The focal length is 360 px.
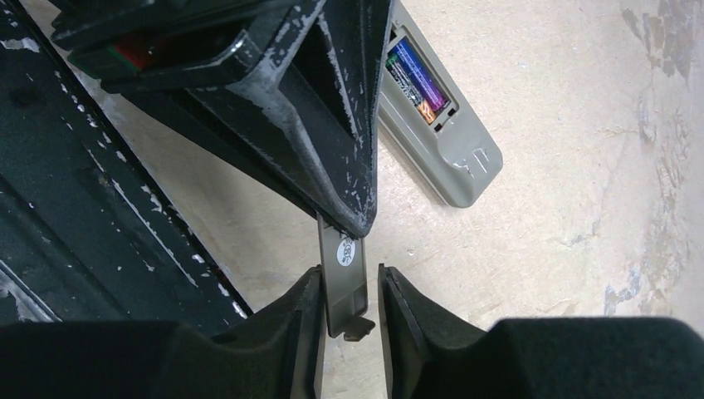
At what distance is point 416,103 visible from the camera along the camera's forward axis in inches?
7.77

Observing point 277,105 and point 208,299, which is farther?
point 208,299

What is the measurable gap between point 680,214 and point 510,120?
0.256 metres

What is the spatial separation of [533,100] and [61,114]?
0.913 feet

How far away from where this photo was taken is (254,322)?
8.5cm

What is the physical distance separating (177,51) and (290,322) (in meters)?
0.062

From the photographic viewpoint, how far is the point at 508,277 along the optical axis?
10.60 inches

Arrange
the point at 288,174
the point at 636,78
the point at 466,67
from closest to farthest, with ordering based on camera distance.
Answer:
1. the point at 288,174
2. the point at 466,67
3. the point at 636,78

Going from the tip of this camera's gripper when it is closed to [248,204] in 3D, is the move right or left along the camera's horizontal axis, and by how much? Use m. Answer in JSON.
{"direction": "left", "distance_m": 0.055}

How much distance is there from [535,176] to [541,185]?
10 mm

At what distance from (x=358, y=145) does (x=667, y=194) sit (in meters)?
0.382

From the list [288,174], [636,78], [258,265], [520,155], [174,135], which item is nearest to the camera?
[288,174]

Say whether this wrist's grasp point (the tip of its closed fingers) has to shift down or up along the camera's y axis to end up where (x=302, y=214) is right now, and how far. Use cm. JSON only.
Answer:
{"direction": "up", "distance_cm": 2.1}

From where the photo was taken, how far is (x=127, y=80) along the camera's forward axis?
8.0 cm

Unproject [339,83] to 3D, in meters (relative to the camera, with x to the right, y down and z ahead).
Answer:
(-0.005, -0.030, 0.091)

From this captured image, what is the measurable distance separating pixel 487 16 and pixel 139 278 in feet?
0.838

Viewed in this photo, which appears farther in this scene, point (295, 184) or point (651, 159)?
point (651, 159)

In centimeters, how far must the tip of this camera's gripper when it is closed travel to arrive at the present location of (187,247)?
8.5

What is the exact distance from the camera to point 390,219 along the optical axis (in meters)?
0.222

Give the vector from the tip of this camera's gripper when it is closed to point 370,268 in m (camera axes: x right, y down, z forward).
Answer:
(0.009, 0.013, 0.071)

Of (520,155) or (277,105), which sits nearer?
(277,105)

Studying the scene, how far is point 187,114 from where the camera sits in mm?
86

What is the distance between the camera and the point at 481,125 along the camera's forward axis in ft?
0.728

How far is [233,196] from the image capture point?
183mm

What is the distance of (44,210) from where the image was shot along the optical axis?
5.83 inches

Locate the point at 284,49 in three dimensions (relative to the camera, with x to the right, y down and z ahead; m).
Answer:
(-0.013, -0.028, 0.065)

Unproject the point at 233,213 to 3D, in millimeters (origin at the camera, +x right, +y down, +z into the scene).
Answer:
(-64, 4, 183)
